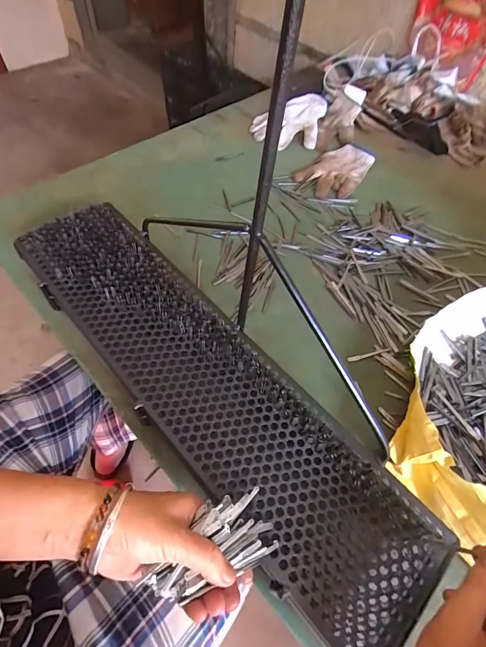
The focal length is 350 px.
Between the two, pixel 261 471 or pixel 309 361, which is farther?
pixel 309 361

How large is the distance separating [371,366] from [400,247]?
256 millimetres

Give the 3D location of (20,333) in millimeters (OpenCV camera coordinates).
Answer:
(-736, 34, 1158)

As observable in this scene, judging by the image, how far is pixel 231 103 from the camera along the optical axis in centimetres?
84.9

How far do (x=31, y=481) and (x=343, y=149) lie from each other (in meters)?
0.80

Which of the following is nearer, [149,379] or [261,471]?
[261,471]

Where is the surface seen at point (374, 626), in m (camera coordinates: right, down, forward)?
(0.106, 0.245, 0.282)

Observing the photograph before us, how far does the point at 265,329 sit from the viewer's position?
1.662 ft

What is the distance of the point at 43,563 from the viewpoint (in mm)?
338

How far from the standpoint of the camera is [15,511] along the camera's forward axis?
254 mm

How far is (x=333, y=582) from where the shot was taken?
0.981 feet

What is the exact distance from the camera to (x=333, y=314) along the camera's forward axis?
53.7 centimetres

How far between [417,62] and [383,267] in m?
0.64

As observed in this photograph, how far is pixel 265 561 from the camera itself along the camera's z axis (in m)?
0.30

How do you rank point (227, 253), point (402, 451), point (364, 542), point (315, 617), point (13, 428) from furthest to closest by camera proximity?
point (227, 253), point (13, 428), point (402, 451), point (364, 542), point (315, 617)

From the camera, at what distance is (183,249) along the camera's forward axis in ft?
1.97

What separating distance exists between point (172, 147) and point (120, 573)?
2.434 ft

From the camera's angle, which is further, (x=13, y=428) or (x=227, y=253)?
(x=227, y=253)

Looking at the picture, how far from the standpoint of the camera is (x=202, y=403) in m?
0.37

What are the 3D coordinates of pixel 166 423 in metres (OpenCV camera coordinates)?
(-0.079, 0.103, 0.358)

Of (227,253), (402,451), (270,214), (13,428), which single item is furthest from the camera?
(270,214)

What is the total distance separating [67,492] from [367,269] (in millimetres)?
519

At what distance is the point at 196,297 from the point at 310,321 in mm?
171
